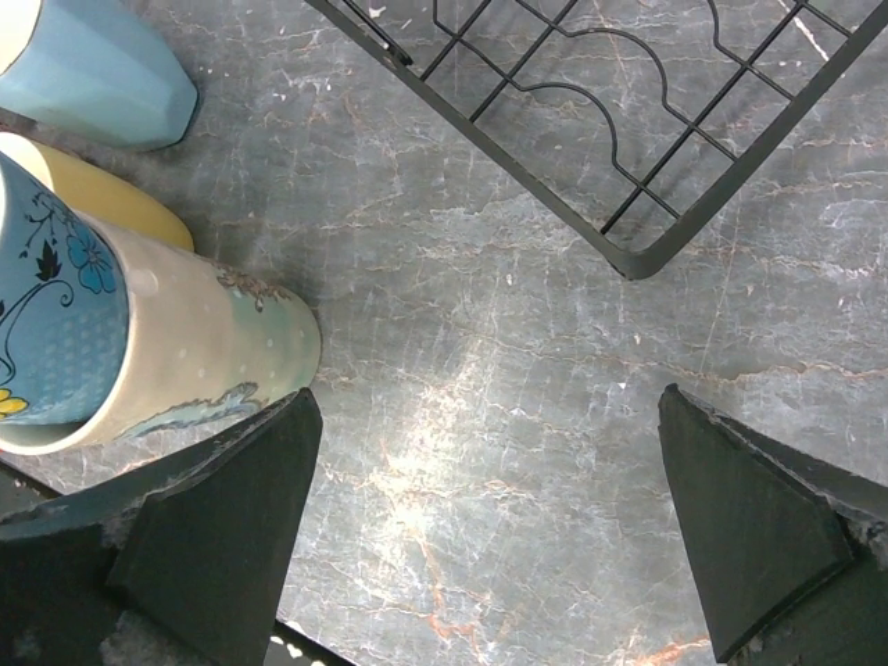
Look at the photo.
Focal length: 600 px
[request] Would `dist(the beige cup at x=225, y=336) < dist(the blue cup at x=17, y=285)` evaluate to true, with dist measured from the camera?
[reply] no
[request] Filling the blank in 'the blue cup at x=17, y=285 is to the ___ of the beige cup at x=225, y=336', which word makes it false, right or left?
[reply] right
[request] Explaining to a person looking back at the camera: is the beige cup at x=225, y=336 on their right or left relative to the blue cup at x=17, y=285?
[reply] left
[request] Would a gripper entering from the left border of the photo reach the rack at x=694, y=167 sooner than one entering from the right border?
[reply] no
